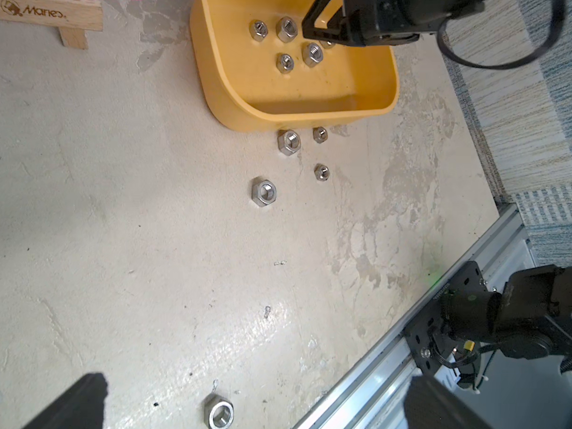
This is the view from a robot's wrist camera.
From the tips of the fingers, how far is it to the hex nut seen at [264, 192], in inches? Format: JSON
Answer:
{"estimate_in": 10.0}
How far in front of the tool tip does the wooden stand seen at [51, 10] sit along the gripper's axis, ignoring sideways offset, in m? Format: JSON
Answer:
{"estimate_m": 0.189}
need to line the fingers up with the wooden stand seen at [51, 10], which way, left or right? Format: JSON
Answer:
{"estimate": "left"}
